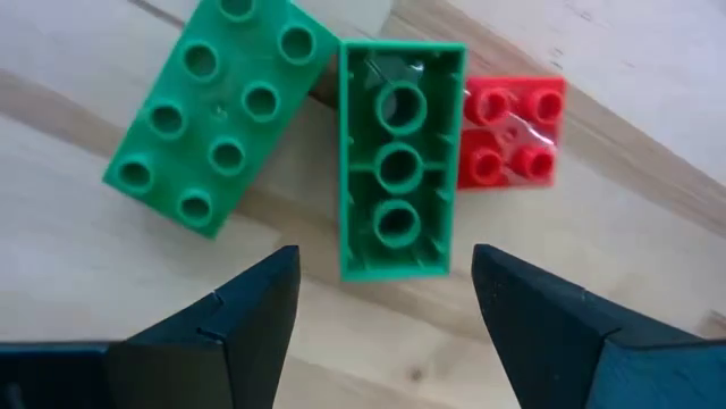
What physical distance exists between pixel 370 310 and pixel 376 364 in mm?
25

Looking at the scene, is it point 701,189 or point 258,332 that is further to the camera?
point 701,189

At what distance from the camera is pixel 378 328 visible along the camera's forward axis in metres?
0.141

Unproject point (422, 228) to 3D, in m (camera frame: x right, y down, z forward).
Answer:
(0.018, 0.008, 0.107)

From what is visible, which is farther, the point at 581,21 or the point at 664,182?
the point at 664,182

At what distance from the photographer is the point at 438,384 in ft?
0.499

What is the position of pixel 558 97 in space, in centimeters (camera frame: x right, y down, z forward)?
(5.3, -2.8, 9.9)

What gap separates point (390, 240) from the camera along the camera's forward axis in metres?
0.103

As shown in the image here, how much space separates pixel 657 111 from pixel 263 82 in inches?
5.28

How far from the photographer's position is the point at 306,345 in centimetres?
13.9

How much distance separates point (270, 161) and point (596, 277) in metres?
0.133

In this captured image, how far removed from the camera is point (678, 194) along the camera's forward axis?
0.458 ft

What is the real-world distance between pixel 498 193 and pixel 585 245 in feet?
0.145

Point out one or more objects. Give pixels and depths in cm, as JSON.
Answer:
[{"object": "small red brick", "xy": [512, 130], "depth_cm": 10.3}]

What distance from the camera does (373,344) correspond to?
5.61 inches

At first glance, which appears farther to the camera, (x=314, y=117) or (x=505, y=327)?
(x=314, y=117)

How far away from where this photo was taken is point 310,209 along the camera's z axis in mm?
124

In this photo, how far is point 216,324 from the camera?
0.204 ft
